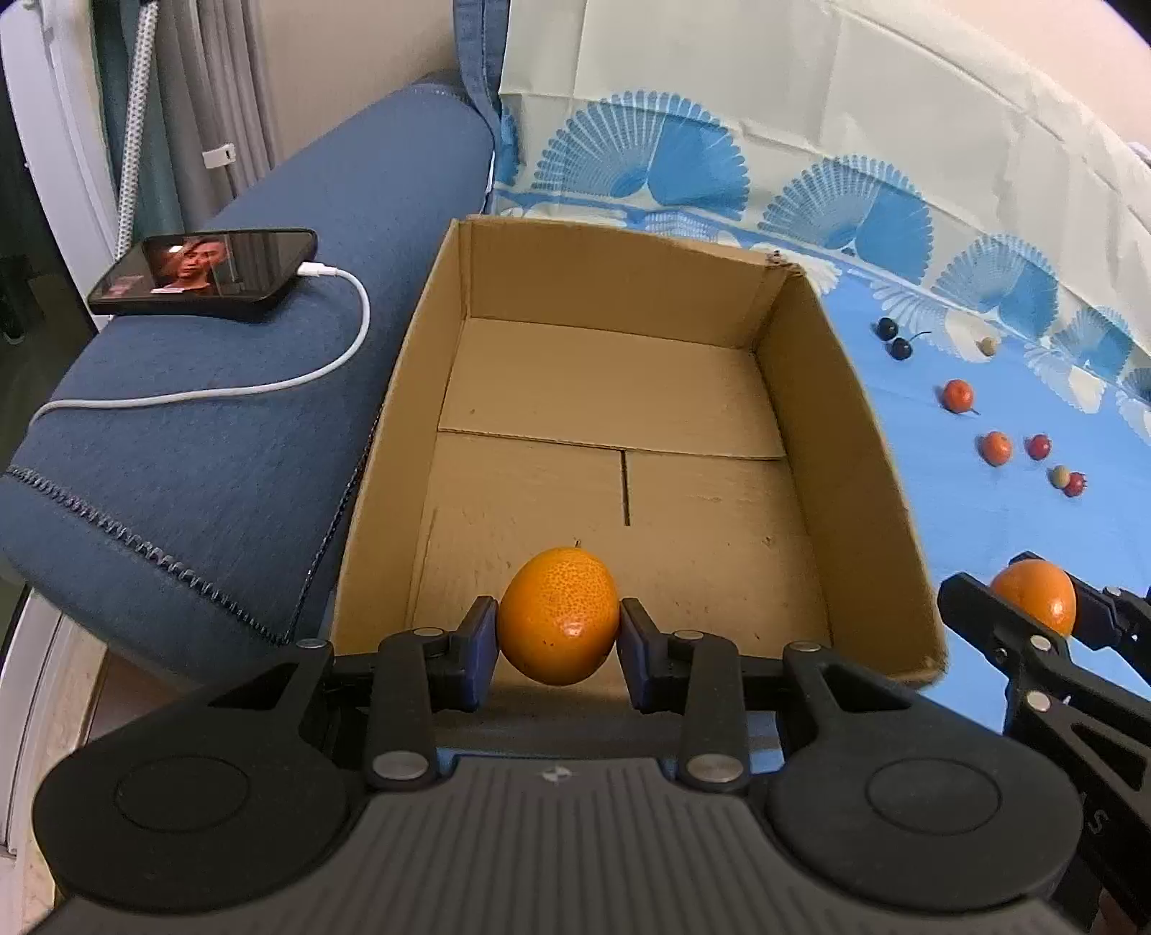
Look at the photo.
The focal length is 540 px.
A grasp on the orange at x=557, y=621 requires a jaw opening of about 3 cm.
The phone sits 25 cm from the camera.
